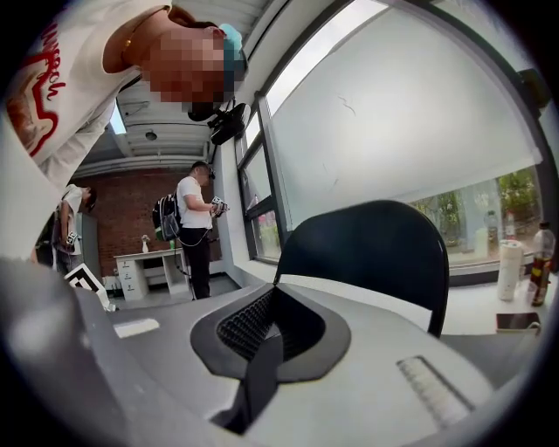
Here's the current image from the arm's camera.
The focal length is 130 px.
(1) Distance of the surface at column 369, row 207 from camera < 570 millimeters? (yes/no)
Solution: yes
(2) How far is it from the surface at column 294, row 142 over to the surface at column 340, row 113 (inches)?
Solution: 17.3 inches
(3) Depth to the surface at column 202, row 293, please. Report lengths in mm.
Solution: 1008 millimeters
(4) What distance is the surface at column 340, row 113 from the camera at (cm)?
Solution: 64.2 centimeters
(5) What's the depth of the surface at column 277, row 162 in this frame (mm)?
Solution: 1207 millimeters
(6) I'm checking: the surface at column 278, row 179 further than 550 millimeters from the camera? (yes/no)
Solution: yes
